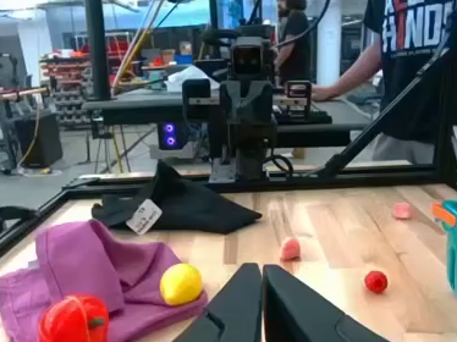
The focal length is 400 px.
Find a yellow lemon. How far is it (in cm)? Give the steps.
Position in the image: (181, 279)
Edge pixels: (161, 286), (201, 281)
Size in the image = √((201 − 161)² + (286 − 281)²) = 40 px
True size ≈ 4.2 cm
Distance from the camera = focal length × true size ÷ size in the image = 400 × 4.2 ÷ 40 = 42.0 cm
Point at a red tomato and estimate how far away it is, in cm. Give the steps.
Position in the image: (76, 319)
Edge pixels: (38, 328), (106, 328)
Size in the image = 106 − 38 = 68 px
True size ≈ 5.6 cm
Distance from the camera = focal length × true size ÷ size in the image = 400 × 5.6 ÷ 68 = 32.9 cm
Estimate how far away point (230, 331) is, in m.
0.067
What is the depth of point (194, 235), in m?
0.599
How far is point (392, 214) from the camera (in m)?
0.623
